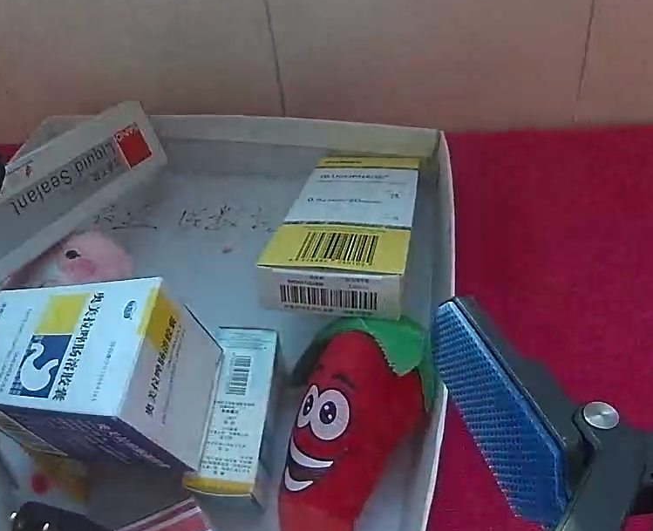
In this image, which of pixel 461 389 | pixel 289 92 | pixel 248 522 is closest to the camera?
pixel 461 389

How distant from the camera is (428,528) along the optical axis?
0.19 m

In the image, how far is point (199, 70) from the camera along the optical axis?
0.999 ft

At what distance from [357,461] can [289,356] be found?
0.06 metres

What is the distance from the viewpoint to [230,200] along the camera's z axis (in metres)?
0.30

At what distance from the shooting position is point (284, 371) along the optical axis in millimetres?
210

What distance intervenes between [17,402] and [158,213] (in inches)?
6.76

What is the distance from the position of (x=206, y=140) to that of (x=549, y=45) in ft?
0.71

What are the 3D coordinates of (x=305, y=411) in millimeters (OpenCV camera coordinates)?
(-6, 53, 189)

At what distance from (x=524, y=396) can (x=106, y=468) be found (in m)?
0.16

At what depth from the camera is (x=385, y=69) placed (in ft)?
0.99

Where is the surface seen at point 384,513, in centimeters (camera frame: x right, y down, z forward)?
(2.5, 9.3, 18.6)

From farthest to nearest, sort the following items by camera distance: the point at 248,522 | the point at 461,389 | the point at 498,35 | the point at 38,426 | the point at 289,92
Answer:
the point at 289,92 → the point at 498,35 → the point at 248,522 → the point at 38,426 → the point at 461,389

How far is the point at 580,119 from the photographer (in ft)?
1.07

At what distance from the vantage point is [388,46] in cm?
29.2

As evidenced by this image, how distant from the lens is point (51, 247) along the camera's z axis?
0.24m

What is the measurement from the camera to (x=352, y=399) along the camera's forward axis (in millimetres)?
181

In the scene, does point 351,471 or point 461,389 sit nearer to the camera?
point 461,389

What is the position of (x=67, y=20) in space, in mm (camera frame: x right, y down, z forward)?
(-155, -147, 274)

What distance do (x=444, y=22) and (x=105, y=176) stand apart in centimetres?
20.8

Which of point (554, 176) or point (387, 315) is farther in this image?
point (554, 176)

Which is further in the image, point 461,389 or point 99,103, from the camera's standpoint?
point 99,103
